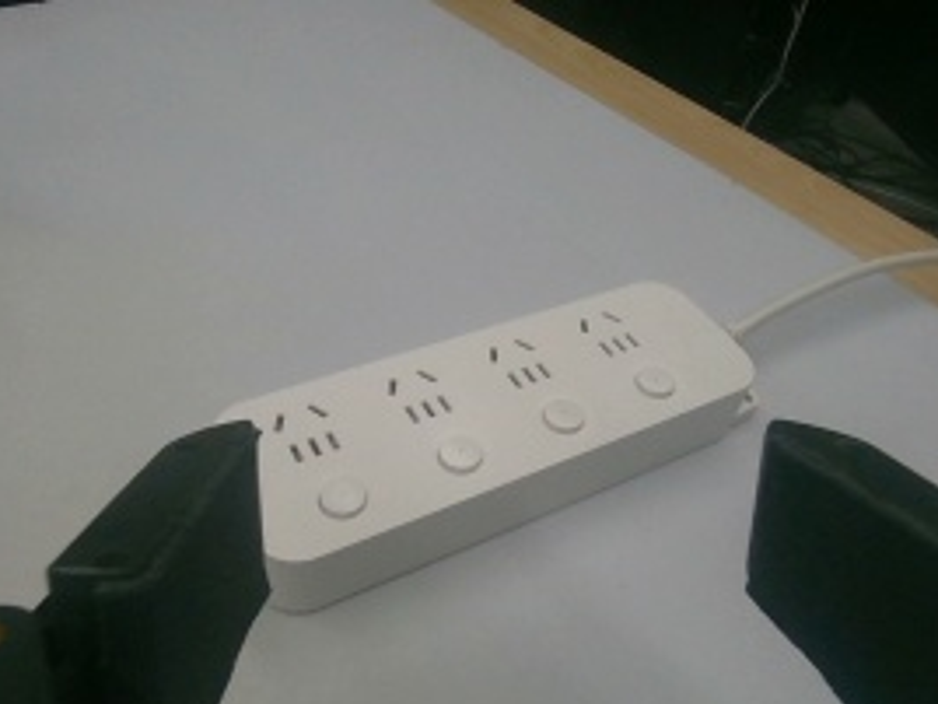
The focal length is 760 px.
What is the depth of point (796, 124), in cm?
183.7
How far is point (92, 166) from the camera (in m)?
0.39
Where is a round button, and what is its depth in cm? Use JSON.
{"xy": [344, 495], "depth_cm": 23.5}
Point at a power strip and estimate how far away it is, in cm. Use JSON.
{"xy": [453, 439], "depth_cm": 25.4}
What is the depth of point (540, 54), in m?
0.52
